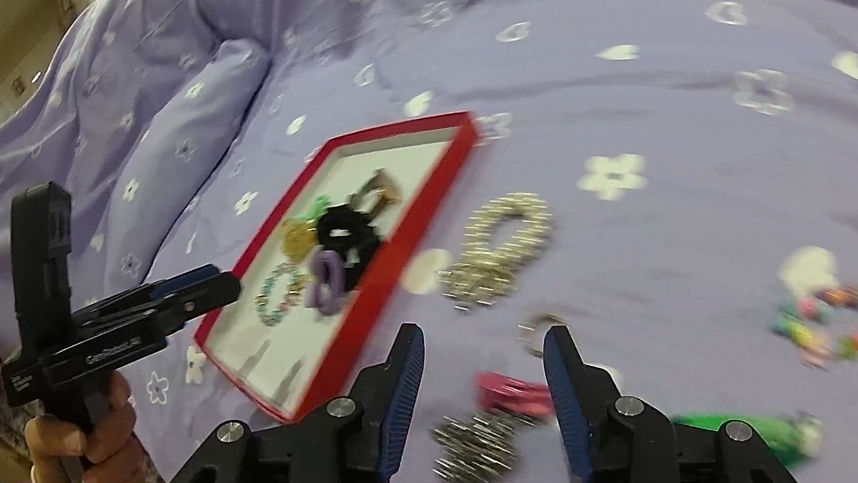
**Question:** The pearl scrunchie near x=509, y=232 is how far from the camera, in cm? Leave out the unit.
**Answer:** 25.2

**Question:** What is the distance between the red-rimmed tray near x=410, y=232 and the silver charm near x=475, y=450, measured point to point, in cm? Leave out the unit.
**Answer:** 15.7

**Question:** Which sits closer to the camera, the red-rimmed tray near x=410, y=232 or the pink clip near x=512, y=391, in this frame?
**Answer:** pink clip

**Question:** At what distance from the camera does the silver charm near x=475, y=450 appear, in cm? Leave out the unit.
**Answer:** 16.4

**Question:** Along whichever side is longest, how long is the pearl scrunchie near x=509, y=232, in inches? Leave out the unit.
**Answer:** 3.4

